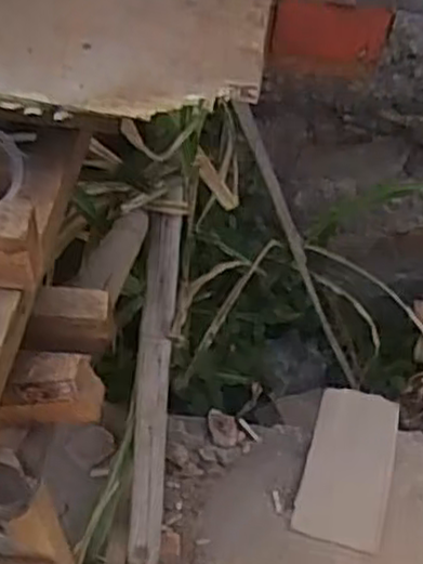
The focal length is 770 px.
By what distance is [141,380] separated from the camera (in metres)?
1.276

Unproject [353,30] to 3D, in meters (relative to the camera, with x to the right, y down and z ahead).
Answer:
(0.109, -0.193, 0.652)

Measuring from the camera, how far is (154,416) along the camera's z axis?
1279mm

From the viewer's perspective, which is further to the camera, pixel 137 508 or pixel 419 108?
pixel 419 108

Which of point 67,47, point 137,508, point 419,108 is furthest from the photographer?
point 419,108

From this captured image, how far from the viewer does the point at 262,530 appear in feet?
4.532

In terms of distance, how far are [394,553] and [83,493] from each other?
0.581 meters

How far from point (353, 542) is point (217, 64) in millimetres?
1038

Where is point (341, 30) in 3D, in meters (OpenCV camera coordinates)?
(0.101, -0.194, 0.656)

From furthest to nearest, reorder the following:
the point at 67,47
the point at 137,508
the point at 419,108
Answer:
the point at 419,108 → the point at 137,508 → the point at 67,47

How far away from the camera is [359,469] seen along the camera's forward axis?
145.6 cm

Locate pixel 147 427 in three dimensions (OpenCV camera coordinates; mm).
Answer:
(-107, 245, 1280)

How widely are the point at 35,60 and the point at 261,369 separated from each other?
1.506m

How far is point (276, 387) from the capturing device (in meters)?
2.051

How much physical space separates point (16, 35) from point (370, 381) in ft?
5.143

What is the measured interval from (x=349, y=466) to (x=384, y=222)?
25.39 inches

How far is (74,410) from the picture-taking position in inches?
21.69

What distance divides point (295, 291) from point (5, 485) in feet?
4.718

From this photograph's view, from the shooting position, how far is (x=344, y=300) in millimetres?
1884

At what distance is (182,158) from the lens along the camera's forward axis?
4.121ft

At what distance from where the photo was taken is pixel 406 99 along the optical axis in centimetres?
166.3
